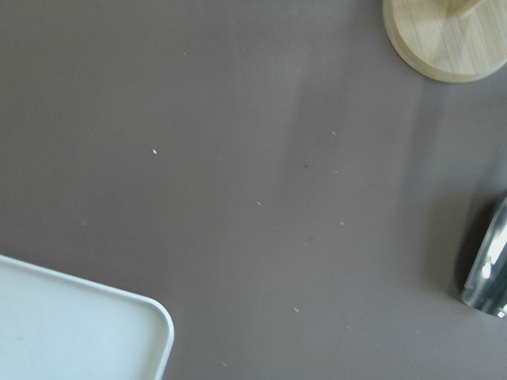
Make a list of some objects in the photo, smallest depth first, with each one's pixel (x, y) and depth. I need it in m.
white plastic tray: [55, 325], 0.344 m
shiny metal cup: [485, 290], 0.354 m
round wooden stand: [455, 41], 0.367 m

